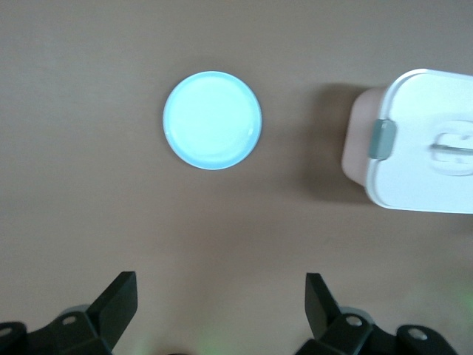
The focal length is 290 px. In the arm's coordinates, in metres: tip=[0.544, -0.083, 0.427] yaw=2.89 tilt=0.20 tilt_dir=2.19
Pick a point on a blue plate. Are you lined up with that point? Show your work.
Blue plate: pixel (212, 120)
Going straight down, the gripper lands at: (201, 168)
Offset right in the picture ≈ 0.025 m
Offset up in the picture ≈ 0.091 m
Picture right, in the arm's axes = (cos(yaw), sin(yaw)) = (cos(2.89), sin(2.89)) = (-0.969, 0.249)
Picture up, in the arm's axes = (-sin(yaw), cos(yaw)) = (-0.249, -0.969)
Move = offset right × picture right + offset up × picture up = 0.025 × (-0.969, 0.249) + 0.091 × (-0.249, -0.969) = (-0.047, -0.082) m
Goal = tip + move = (0.544, -0.083) + (-0.047, -0.082) = (0.497, -0.165) m
Length of the move = √((-0.047)² + (-0.082)²) = 0.095 m
Lined up (within 0.02 m)? 0.095 ≥ 0.02, so no
